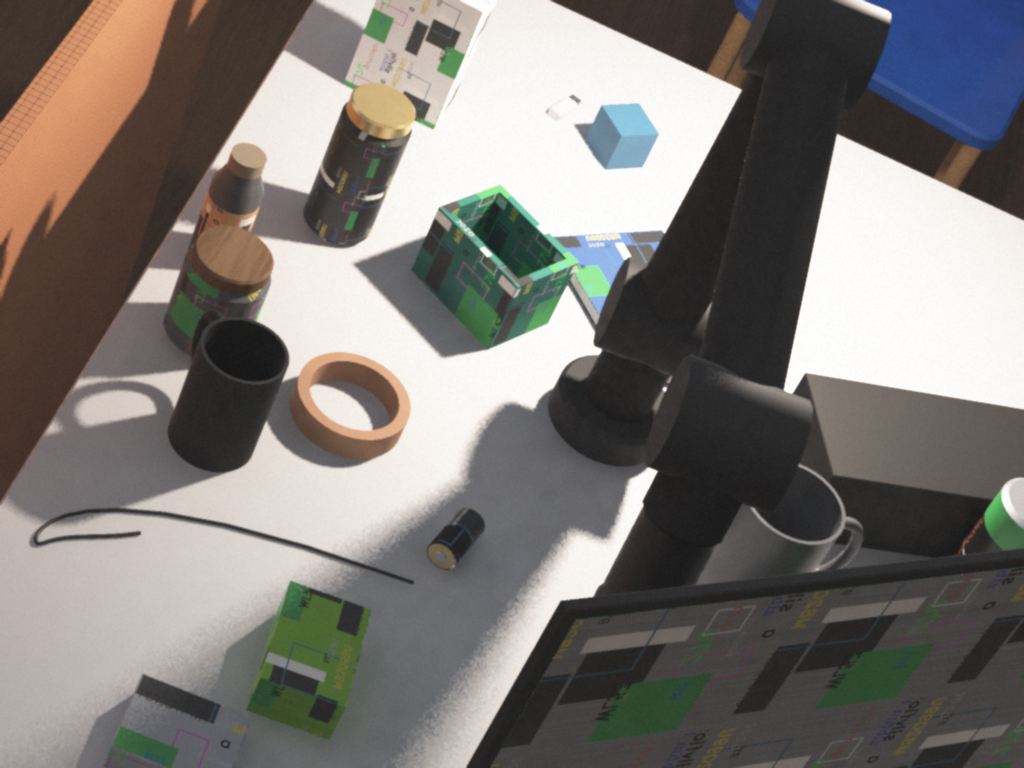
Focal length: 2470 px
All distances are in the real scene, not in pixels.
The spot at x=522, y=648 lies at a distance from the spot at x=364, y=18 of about 0.76 meters.
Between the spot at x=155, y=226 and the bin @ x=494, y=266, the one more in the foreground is the bin @ x=494, y=266.
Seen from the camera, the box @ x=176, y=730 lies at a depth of 1.71 meters.
